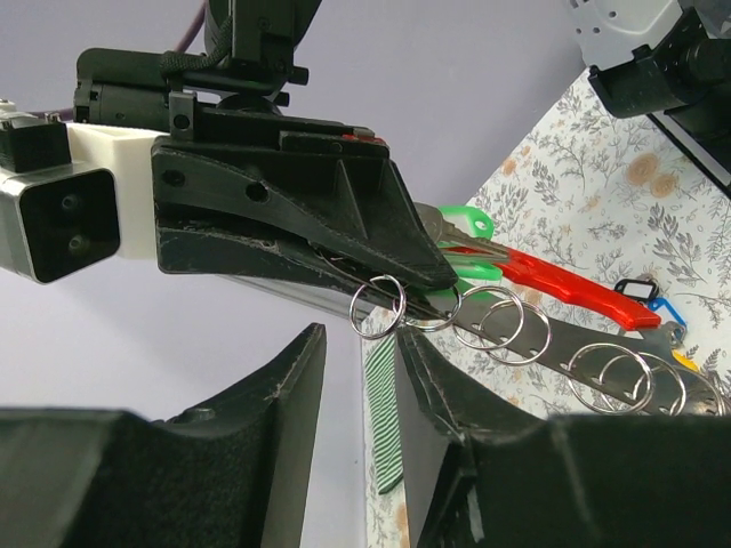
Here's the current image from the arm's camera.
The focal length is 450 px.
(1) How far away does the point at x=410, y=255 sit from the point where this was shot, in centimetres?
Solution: 15.9 centimetres
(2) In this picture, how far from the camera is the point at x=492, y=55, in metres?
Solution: 0.699 metres
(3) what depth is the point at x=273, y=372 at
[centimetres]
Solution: 9.9 centimetres
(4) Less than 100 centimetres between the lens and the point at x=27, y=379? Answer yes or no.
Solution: yes
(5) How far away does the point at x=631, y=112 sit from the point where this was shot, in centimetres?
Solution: 41.9 centimetres
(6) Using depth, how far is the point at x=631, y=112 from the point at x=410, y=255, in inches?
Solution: 15.1 inches
